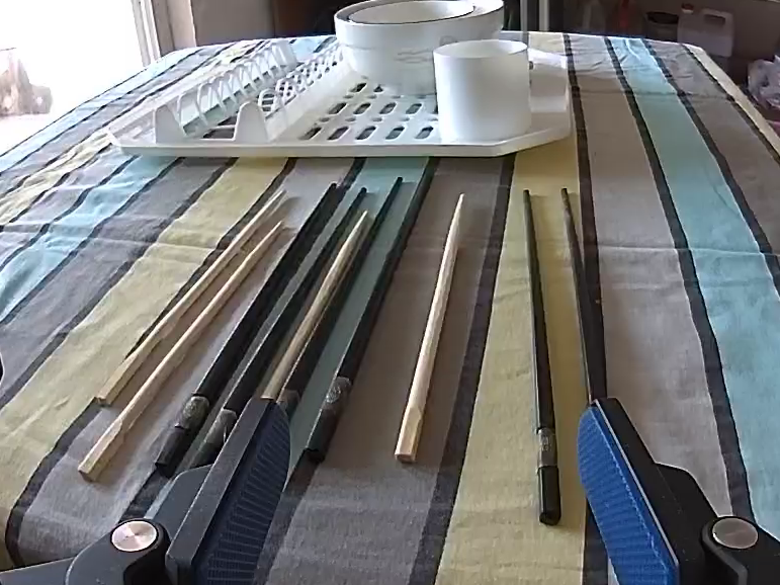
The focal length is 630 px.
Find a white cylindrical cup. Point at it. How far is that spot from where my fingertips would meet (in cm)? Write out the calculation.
Where the fingertips would meet: at (434, 428), depth ≈ 12.9 cm
White cylindrical cup: at (482, 81), depth ≈ 39.7 cm
Ahead = object depth - fingertip depth = 39.7 - 12.9 = 26.8 cm
Right of the fingertips ≈ 3.4 cm
Down from the fingertips ≈ -15.1 cm
Straight-line distance = sqrt(ahead^2 + right^2 + down^2) = sqrt(26.8^2 + 3.4^2 + (-15.1)^2) = 30.9 cm
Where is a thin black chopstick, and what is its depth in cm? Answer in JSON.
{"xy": [335, 401], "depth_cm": 23.0}
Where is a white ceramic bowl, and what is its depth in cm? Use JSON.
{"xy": [392, 35], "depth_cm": 47.5}
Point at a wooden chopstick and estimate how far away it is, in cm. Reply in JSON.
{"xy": [453, 237], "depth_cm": 32.9}
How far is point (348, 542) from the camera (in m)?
0.179
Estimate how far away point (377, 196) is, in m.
0.378
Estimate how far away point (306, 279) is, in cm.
30.3
